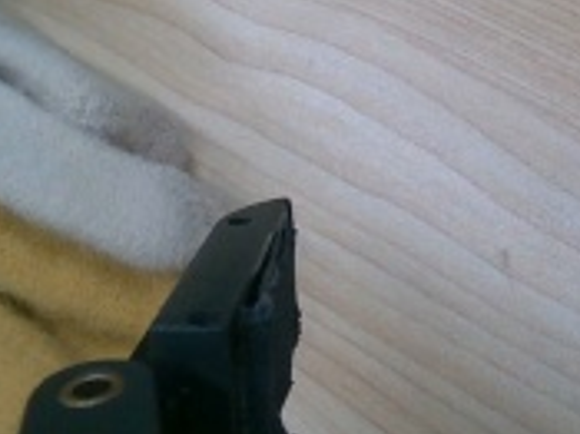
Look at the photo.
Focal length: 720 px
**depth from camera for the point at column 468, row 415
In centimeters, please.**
~15.0 cm

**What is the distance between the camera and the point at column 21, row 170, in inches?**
~6.5 in

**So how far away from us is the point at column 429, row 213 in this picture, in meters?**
~0.172 m

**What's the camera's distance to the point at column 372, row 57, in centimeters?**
~19.4 cm

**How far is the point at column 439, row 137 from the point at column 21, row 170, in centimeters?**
~9.7 cm

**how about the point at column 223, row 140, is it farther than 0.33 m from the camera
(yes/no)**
no

